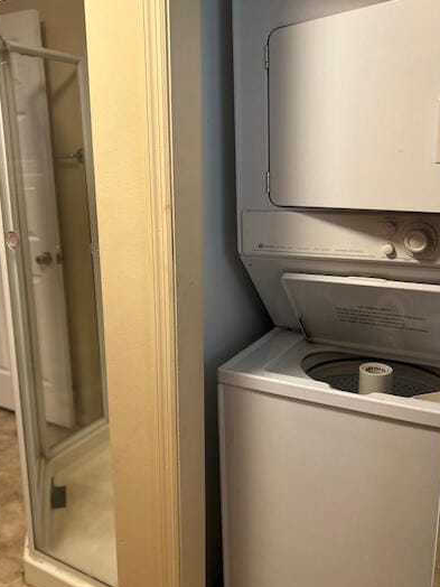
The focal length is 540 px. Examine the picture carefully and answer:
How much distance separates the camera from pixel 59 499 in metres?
2.13

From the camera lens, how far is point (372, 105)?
4.06 ft

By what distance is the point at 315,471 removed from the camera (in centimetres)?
138

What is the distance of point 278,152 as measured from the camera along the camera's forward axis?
1394 mm

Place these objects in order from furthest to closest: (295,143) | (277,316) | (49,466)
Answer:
(49,466) > (277,316) > (295,143)

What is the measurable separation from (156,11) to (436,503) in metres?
1.23

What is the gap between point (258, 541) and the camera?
1523 mm

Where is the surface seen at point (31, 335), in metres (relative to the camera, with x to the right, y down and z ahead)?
(-0.71, 0.16, 2.03)

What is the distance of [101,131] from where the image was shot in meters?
1.19

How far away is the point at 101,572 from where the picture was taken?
1811 millimetres

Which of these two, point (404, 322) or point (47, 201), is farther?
point (47, 201)

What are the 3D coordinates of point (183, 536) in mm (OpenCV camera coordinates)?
(-94, 617, 1373)

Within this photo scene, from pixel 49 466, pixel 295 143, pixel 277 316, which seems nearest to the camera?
pixel 295 143

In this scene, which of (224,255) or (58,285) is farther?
(58,285)

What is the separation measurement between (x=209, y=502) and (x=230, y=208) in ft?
3.01

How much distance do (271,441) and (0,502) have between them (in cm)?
149

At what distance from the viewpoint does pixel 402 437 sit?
1252mm

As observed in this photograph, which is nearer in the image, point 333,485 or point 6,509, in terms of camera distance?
point 333,485

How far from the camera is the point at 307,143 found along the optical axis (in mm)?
1344

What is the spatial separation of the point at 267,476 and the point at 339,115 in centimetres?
95

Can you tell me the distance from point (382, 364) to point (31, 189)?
1458mm

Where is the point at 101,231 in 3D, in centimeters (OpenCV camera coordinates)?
(-28, -15, 126)

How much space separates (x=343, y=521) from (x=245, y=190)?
0.91 m
